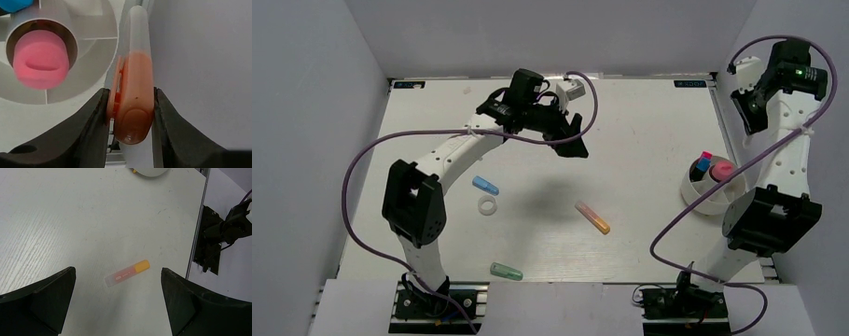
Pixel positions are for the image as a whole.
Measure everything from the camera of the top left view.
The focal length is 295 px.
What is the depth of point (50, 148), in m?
0.07
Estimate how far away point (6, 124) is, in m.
0.41
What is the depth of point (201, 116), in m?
0.34
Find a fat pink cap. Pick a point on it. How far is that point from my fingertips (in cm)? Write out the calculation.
Where the fingertips would meet: at (131, 94), depth: about 14.9 cm
Fat pink cap: at (40, 60), depth: about 22.1 cm
Forward = object depth - fingertip depth = 22.1 - 14.9 = 7.2 cm
Right of the fingertips: about -7.2 cm
Down from the fingertips: about -1.7 cm
Straight-line distance = sqrt(forward^2 + right^2 + down^2) = sqrt(7.2^2 + (-7.2)^2 + (-1.7)^2) = 10.3 cm
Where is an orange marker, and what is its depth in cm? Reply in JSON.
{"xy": [134, 73], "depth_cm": 13.8}
